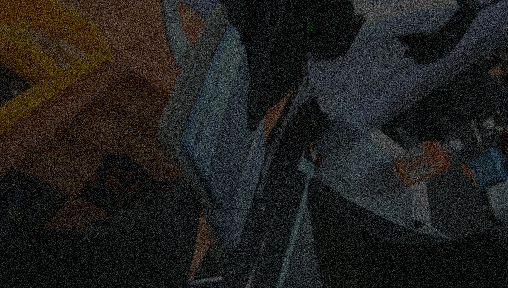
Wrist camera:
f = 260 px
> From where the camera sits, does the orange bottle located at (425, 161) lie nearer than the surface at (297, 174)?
Nope
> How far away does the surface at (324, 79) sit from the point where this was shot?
Roughly 898 millimeters
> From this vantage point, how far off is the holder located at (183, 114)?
Roughly 105 millimeters
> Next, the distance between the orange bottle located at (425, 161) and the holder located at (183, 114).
Roughly 875 millimeters
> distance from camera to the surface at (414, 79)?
Roughly 781 millimeters
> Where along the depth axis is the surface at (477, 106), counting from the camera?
Roughly 2034 millimeters
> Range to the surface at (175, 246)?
Roughly 89 millimeters
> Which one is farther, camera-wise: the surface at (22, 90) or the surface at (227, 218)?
The surface at (22, 90)
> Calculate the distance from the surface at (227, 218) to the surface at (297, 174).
Roughly 517 millimeters
